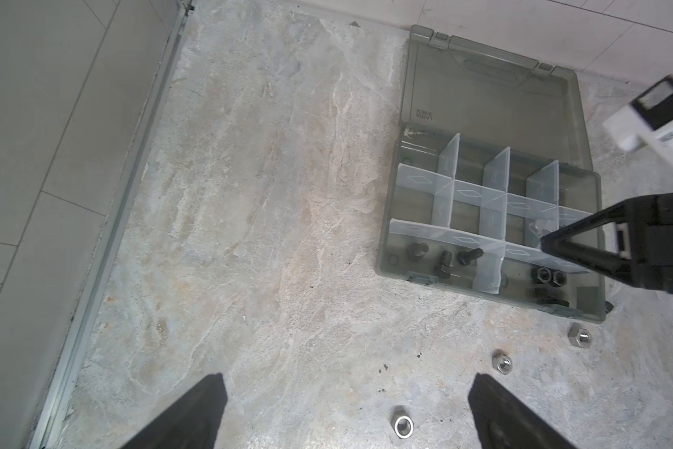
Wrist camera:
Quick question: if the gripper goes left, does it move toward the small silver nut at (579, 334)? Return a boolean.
false
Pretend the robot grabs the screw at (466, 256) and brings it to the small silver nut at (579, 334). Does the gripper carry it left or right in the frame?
right
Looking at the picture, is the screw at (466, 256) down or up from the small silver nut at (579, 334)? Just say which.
up
